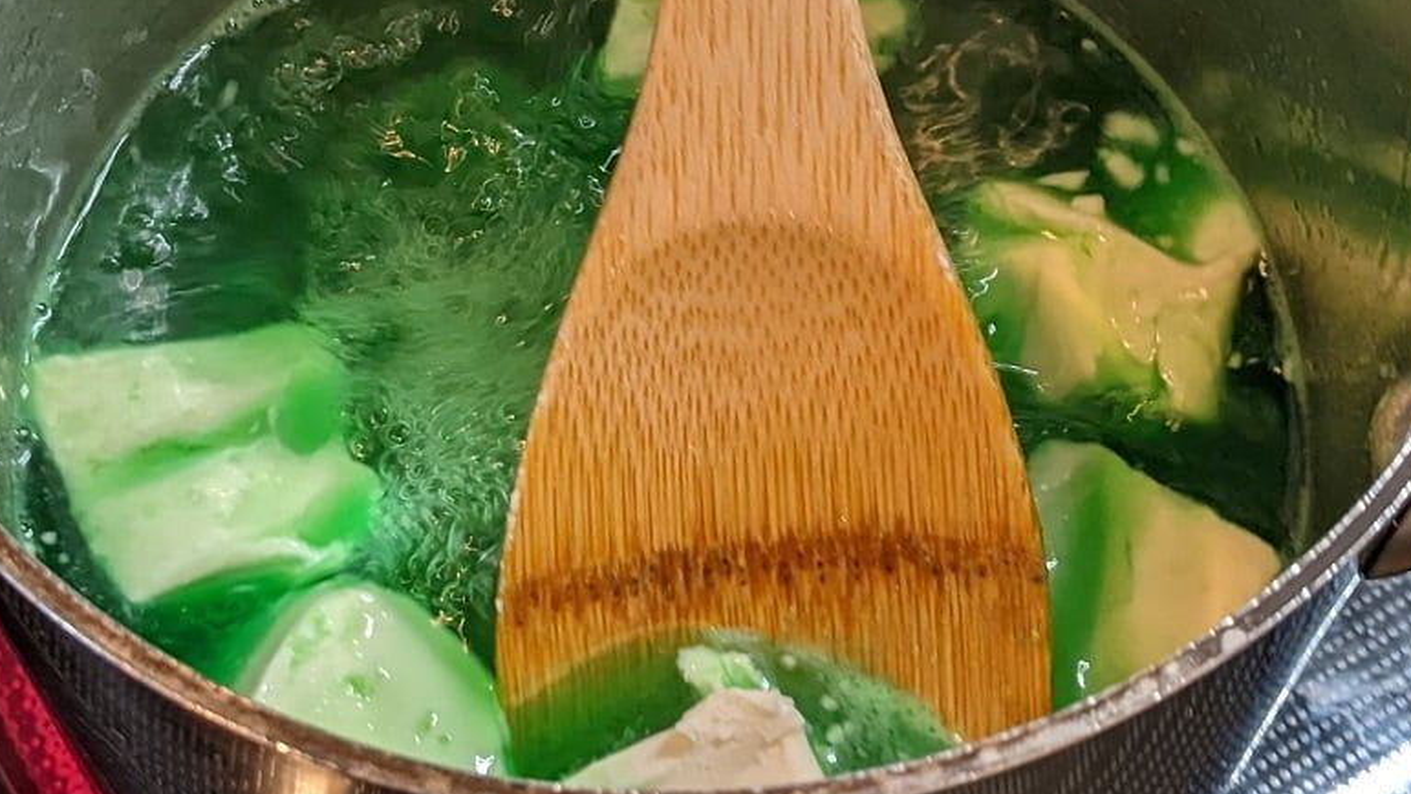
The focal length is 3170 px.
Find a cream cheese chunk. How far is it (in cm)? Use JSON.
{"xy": [716, 749], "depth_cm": 31.9}
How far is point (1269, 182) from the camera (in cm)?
40.0
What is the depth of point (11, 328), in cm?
38.6
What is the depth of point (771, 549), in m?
0.350
